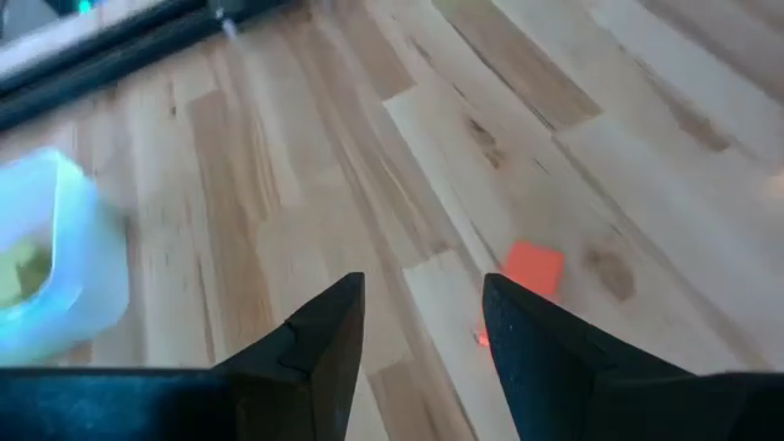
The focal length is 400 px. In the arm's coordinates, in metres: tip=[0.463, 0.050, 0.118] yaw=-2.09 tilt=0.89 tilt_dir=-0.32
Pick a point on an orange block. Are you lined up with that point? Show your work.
Orange block: at (532, 267)
Where the gripper would land if lowered vertically: (471, 371)
Offset right in the picture ~ 0.040 m
Offset up in the picture ~ 0.051 m
Picture right, in the arm's axes = (cos(yaw), sin(yaw)) = (cos(-2.09), sin(-2.09)) = (-0.496, -0.868)
Picture up, in the arm's axes = (-sin(yaw), cos(yaw)) = (0.868, -0.496)
Move = offset right * picture right + offset up * picture up = 0.040 * (-0.496, -0.868) + 0.051 * (0.868, -0.496) = (0.024, -0.060) m
Target = tip + move = (0.463, 0.050) + (0.024, -0.060) = (0.487, -0.010) m
Distance to move = sqrt(0.024**2 + (-0.060)**2) = 0.065 m
Lined up (within 0.02 m)? 0.065 >= 0.02, so no
